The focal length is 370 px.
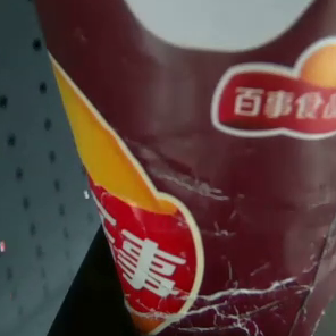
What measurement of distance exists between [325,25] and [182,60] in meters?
0.014

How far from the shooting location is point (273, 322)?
61 mm

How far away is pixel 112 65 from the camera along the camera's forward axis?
0.041 meters

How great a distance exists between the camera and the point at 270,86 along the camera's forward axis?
0.129ft

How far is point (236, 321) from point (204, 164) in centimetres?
3.1

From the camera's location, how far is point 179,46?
3.8cm

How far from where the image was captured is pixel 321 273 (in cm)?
5.7

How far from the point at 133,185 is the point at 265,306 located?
0.097 feet

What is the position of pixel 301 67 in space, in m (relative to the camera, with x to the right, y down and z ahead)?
(0.014, -0.010, 0.038)

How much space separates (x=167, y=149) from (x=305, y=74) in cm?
1.7

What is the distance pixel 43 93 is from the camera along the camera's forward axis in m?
0.191

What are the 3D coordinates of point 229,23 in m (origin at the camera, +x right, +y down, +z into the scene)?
(0.006, -0.014, 0.036)

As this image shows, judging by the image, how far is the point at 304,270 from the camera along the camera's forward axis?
5.5cm

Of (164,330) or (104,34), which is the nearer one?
(104,34)

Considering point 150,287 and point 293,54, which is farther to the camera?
point 150,287

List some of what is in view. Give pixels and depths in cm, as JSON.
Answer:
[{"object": "chip can", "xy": [265, 203], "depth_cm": 4.7}]

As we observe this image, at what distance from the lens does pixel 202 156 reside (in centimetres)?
4.4
